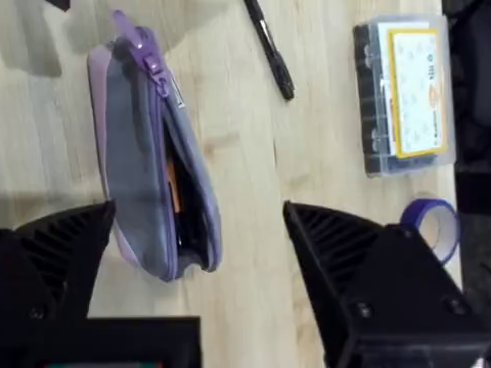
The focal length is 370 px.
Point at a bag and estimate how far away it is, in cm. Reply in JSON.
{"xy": [153, 173], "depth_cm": 29.6}
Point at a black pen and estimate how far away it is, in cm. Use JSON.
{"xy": [278, 67], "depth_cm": 42.6}
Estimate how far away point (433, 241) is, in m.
0.55
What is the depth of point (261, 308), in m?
0.44
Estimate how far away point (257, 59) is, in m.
0.42
